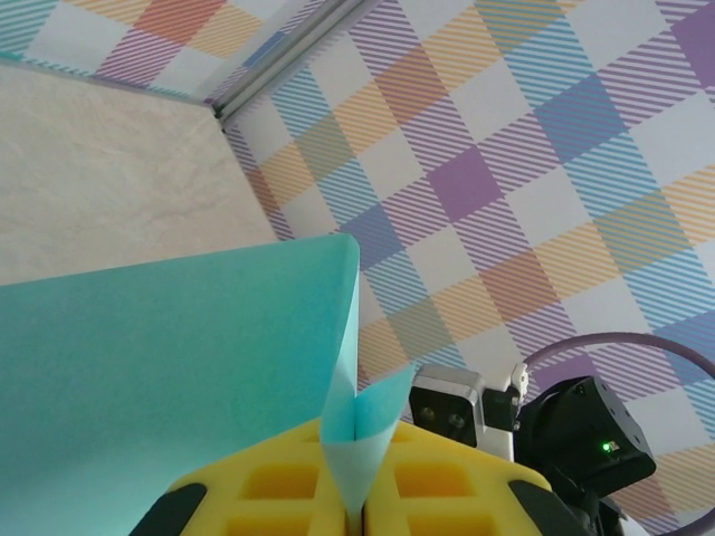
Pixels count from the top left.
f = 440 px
Query: Could you check which is nearer to the camera, the spot at pixel (235,226) or the spot at pixel (94,245)?
Result: The spot at pixel (94,245) is closer.
Query: Depth estimate for the spot at pixel (526,471), please. Measure in metres.
Result: The depth is 0.065 m.
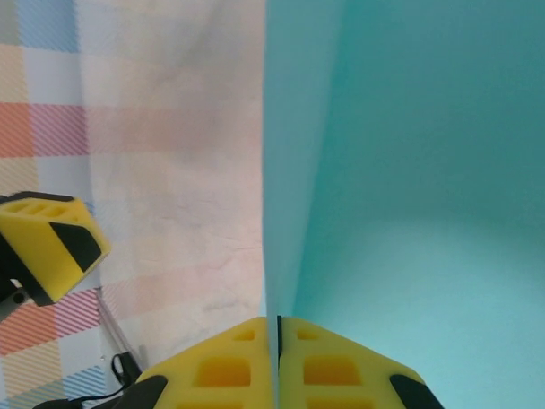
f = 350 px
Query: Could you check which is nearer to the camera, the spot at pixel (454,232) or the spot at pixel (58,372)?
Result: The spot at pixel (454,232) is closer.
Query: Depth estimate for the spot at pixel (371,289), please. Measure in metres.
Result: The depth is 0.145 m.
